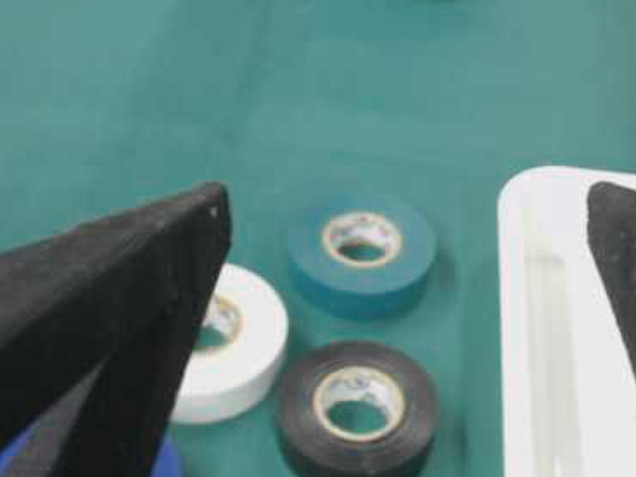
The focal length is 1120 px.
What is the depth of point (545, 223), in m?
0.537
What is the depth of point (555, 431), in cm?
47.4
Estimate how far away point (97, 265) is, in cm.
11.2
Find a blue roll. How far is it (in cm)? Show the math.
Position in the image: (362, 251)
Endpoints: (289, 257), (434, 257)
Apparent span = 434 - 289 = 145 px
Real span ≈ 6.5 cm
Depth = focal length · real span / apparent span = 1120 · 6.5 / 145 = 50.2 cm
